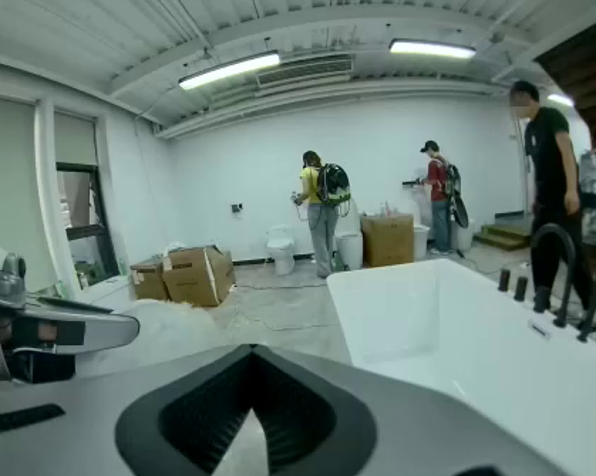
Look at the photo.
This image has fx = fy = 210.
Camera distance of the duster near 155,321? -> About 0.17 m.
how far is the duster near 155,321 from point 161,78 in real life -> About 3.14 m.
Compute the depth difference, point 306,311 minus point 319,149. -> About -1.38 m.
